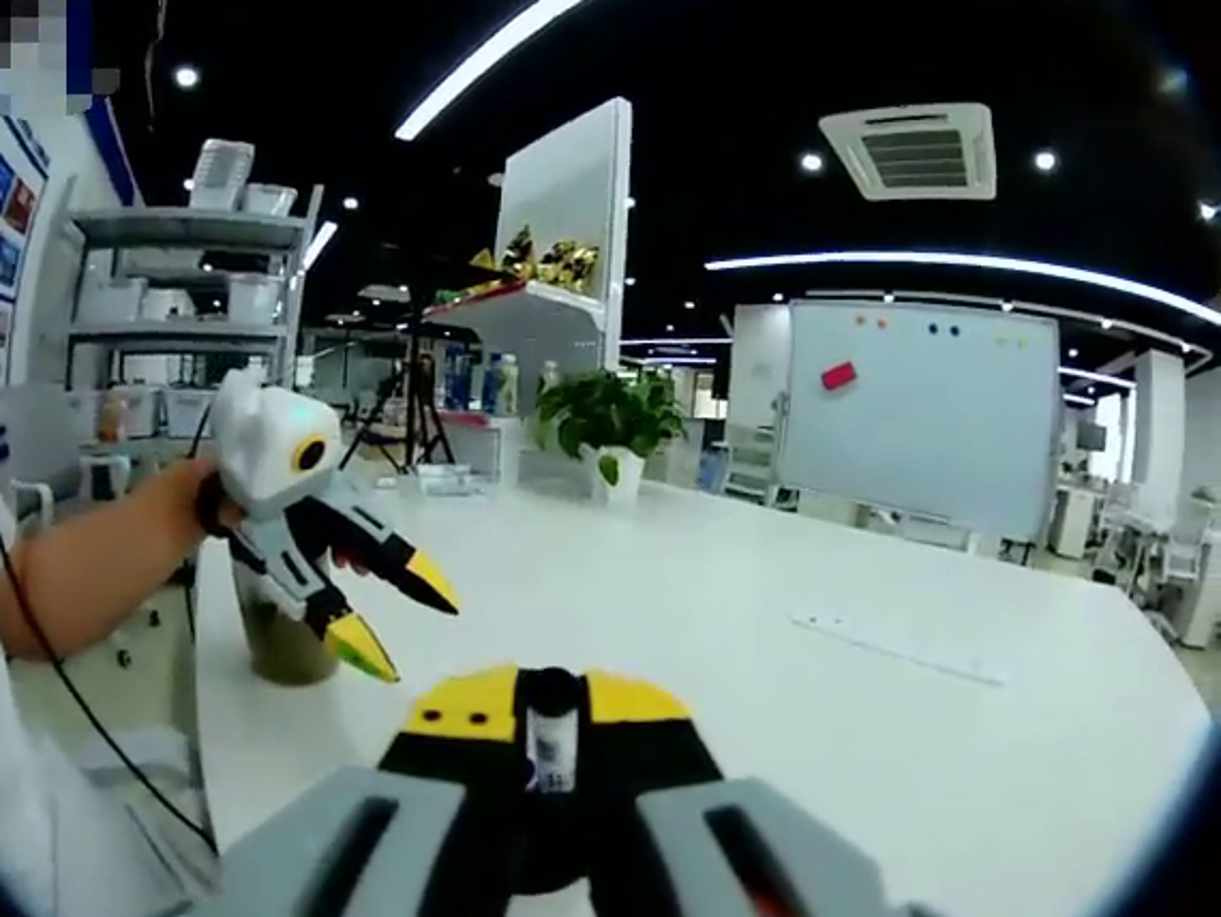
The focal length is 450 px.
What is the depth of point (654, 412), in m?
0.997
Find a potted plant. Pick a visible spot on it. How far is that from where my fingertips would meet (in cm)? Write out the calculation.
Where the fingertips would meet: at (594, 635), depth ≈ 12.8 cm
Potted plant: at (609, 421), depth ≈ 97.7 cm
Ahead = object depth - fingertip depth = 97.7 - 12.8 = 84.9 cm
Right of the fingertips ≈ 10.2 cm
Down from the fingertips ≈ -12.2 cm
Straight-line distance = √(ahead² + right² + down²) = √(84.9² + 10.2² + (-12.2)²) = 86.4 cm
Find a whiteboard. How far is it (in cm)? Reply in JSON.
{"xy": [943, 429], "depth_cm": 89.0}
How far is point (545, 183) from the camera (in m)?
1.498
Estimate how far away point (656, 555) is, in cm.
68.6
